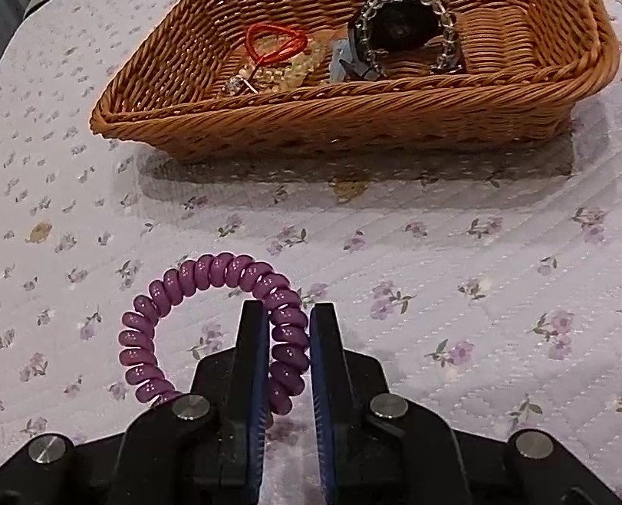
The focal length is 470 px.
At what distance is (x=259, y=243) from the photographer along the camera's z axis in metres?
0.233

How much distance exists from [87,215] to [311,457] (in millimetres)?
216

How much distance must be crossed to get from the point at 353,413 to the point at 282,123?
14.6 centimetres

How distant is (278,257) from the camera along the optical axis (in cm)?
22.4

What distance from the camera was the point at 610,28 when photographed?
152mm

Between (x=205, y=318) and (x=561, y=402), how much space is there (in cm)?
15.4

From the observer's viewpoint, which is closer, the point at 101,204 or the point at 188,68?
the point at 101,204

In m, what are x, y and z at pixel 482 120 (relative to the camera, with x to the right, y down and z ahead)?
(0.073, -0.054, 0.185)

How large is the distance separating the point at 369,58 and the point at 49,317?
232 mm

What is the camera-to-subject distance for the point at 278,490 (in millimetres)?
156

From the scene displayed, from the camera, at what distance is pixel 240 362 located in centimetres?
9.6

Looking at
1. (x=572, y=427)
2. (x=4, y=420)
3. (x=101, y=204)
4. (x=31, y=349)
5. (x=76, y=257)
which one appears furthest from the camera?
(x=101, y=204)

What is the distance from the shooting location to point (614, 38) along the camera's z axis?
148mm

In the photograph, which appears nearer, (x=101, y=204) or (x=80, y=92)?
(x=101, y=204)

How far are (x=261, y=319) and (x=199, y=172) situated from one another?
0.610ft

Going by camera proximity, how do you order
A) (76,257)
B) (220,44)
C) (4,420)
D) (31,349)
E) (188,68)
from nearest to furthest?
(4,420), (31,349), (76,257), (188,68), (220,44)

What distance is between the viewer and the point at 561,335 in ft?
0.510

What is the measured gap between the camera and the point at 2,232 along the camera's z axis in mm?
307

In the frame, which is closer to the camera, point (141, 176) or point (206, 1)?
point (141, 176)

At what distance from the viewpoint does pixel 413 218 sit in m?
0.213

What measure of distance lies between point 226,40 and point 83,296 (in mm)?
233

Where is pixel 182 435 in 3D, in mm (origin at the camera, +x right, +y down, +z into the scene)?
(-21, 31, 73)

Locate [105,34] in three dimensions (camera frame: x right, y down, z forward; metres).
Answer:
(-0.257, -0.267, 0.503)
